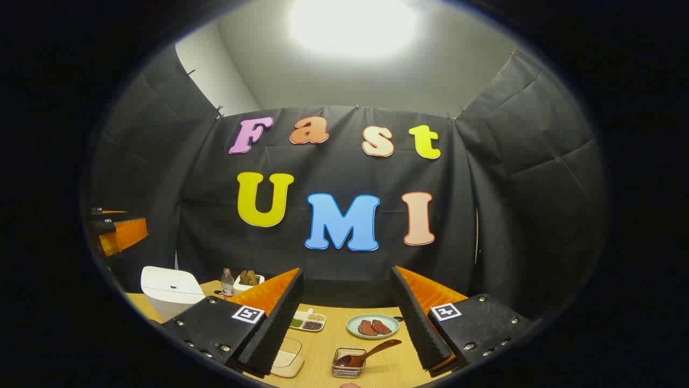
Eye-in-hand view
estimated depth of the point at <405, 168> ... 89.8 cm
depth to the plain white wall @ <371, 86> ... 178.9 cm
the point at <366, 316> vs the point at <301, 214> closest ... The point at <366, 316>
larger camera distance the point at <457, 133> or the point at <438, 188> ... The point at <457, 133>
